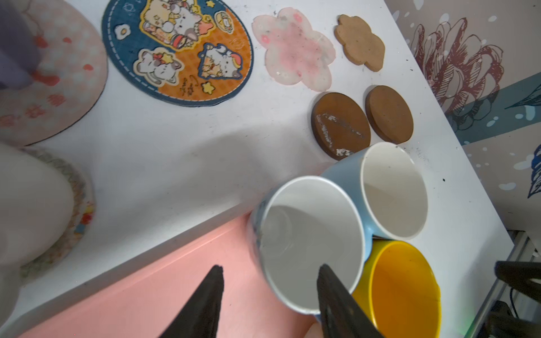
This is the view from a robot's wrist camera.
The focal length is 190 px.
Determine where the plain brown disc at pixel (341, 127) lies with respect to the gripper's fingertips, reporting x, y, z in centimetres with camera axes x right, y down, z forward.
(11.2, -10.6, 20.2)
